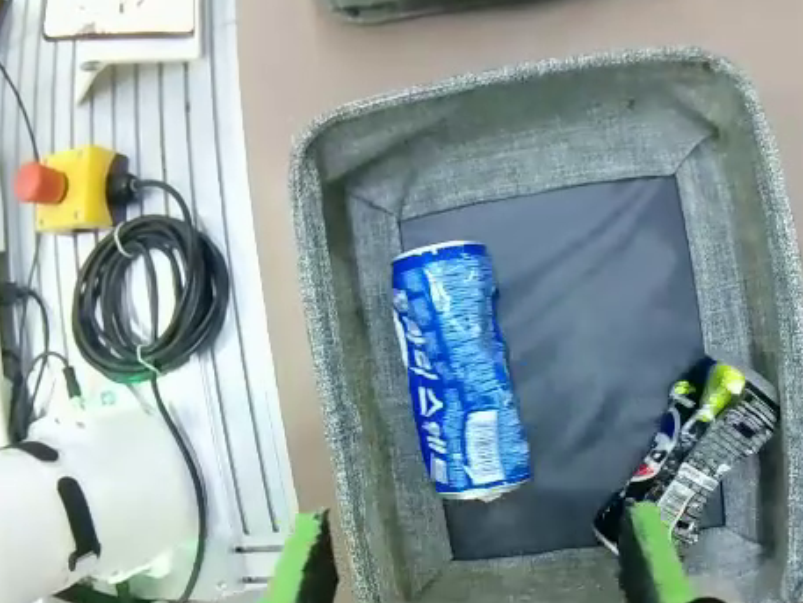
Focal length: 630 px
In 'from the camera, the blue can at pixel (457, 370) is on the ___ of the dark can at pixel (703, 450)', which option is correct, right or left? left
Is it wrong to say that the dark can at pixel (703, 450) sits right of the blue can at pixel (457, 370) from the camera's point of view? no
